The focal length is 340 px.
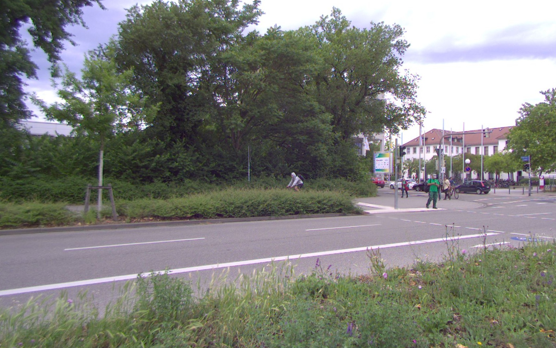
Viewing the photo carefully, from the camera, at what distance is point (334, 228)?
9917 millimetres

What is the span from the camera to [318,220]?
11.7m

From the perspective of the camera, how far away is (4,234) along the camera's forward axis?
923 cm

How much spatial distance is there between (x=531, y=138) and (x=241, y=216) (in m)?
38.5

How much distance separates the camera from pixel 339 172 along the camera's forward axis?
84.3 ft

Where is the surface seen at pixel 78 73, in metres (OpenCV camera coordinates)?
(-6.01, -2.91, 10.70)

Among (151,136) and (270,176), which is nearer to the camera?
(151,136)

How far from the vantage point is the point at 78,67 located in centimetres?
1049

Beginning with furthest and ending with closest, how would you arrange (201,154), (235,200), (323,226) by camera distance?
(201,154) > (235,200) > (323,226)

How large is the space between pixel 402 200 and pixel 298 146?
30.2 ft

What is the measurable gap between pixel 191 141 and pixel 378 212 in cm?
1235

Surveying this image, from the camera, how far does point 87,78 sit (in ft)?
35.9

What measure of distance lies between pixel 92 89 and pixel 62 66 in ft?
3.22

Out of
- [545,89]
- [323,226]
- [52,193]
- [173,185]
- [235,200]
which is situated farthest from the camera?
[545,89]

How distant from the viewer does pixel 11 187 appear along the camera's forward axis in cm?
1497

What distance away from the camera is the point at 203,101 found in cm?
1833

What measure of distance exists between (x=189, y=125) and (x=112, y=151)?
396 centimetres

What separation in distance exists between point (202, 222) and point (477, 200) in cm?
1912

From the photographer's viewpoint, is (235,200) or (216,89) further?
(216,89)

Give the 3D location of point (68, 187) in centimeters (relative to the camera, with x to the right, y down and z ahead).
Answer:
(-932, 55, 1588)

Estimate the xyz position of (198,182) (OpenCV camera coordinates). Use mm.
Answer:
(-4412, 446, 19409)

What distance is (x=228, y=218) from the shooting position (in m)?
12.3

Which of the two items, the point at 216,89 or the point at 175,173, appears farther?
the point at 216,89
